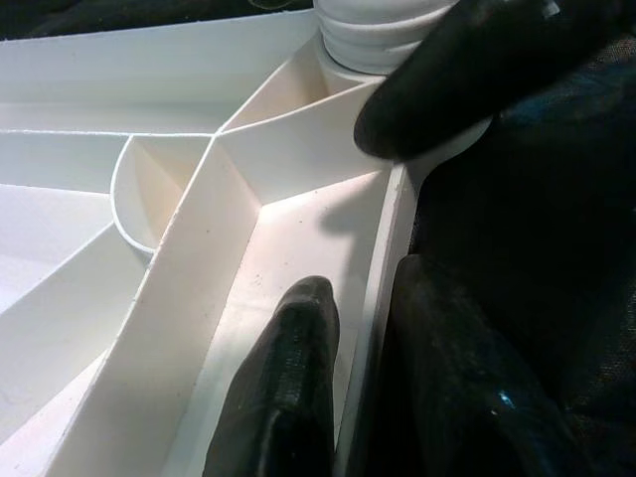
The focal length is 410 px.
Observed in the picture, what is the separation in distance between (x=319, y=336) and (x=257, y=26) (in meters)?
0.14

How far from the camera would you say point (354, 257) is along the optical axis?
13.3cm

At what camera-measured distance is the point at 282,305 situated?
0.274 ft

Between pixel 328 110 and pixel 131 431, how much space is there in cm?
10.6

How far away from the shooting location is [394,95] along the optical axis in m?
0.09

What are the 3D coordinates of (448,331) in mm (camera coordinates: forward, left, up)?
(67, -21, -16)

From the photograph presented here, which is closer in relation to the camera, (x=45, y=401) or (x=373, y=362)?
(x=373, y=362)

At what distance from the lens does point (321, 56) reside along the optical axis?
0.14 meters

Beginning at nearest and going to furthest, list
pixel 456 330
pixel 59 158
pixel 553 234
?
pixel 456 330, pixel 553 234, pixel 59 158

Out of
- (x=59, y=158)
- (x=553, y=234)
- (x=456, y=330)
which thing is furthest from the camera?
(x=59, y=158)

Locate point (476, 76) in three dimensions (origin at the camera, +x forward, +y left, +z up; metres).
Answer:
(0.080, -0.031, 0.032)

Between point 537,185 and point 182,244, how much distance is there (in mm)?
107

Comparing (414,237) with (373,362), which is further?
(414,237)

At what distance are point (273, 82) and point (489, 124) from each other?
7.6 centimetres

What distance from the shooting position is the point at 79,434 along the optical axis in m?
0.09

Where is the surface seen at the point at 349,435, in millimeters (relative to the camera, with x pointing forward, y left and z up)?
(72, -5, -35)

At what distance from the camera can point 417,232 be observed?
0.12 metres

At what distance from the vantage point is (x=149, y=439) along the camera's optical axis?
10.7 centimetres

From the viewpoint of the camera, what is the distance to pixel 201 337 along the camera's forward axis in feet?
0.42

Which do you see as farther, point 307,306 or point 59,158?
point 59,158

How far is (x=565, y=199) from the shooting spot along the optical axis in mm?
112

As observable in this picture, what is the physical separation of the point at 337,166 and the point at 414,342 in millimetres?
86

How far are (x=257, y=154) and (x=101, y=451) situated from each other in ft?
0.33
